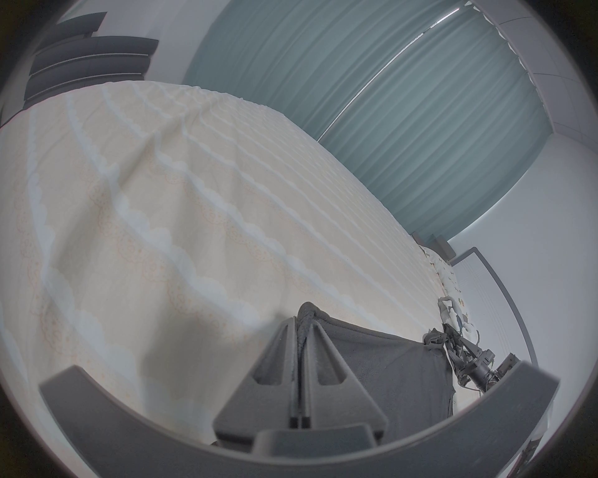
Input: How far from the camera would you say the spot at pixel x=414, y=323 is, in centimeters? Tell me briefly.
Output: In this image, the depth of the spot at pixel x=414, y=323 is roughly 28.6 centimeters.
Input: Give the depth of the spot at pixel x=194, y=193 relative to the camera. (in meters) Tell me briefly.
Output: The spot at pixel x=194, y=193 is at a depth of 0.141 meters.
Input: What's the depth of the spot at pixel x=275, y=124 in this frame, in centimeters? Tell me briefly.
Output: In camera coordinates, the spot at pixel x=275, y=124 has a depth of 57.7 centimeters.
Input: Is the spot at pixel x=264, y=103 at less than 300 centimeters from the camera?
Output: yes
